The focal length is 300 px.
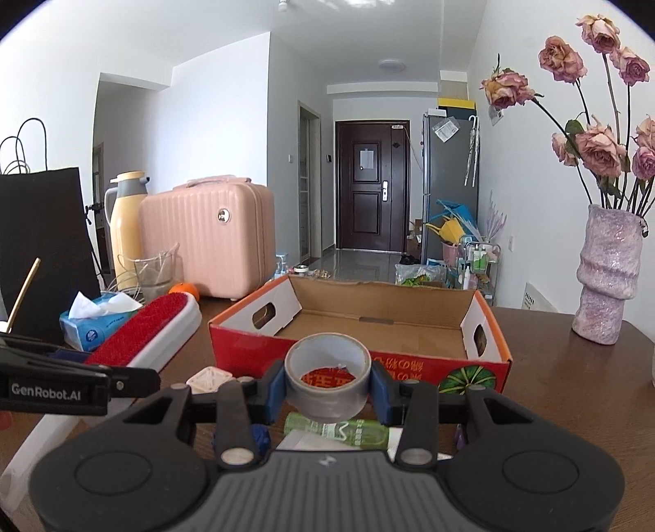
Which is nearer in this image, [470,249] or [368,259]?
[470,249]

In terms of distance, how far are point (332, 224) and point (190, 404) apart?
4820mm

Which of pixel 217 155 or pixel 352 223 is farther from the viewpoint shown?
pixel 352 223

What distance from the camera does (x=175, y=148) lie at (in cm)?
282.4

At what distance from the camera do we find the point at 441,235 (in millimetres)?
2534

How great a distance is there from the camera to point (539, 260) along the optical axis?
1148 millimetres

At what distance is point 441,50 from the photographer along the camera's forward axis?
2236mm

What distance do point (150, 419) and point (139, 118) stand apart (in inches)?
168.70

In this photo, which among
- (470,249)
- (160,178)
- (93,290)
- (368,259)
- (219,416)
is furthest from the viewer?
(368,259)

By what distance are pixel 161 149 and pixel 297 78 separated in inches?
70.72

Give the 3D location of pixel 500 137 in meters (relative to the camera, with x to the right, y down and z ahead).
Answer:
(1.223, -1.125, 1.701)

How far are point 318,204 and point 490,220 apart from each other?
2.430 metres

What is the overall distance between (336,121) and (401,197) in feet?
5.228

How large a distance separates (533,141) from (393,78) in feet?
10.794

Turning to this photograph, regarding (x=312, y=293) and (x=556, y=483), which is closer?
(x=556, y=483)

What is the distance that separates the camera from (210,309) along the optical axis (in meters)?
0.564

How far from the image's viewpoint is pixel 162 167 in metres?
2.948

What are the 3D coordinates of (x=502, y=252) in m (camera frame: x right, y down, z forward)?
(1.155, -0.286, 1.777)

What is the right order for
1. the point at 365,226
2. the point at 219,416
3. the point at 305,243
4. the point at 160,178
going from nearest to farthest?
the point at 219,416
the point at 160,178
the point at 305,243
the point at 365,226

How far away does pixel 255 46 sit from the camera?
2.224 m

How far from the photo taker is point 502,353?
26.6 centimetres

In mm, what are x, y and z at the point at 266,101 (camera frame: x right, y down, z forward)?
(-587, -1840, 2419)

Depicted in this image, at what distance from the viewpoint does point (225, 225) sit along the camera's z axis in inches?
21.27
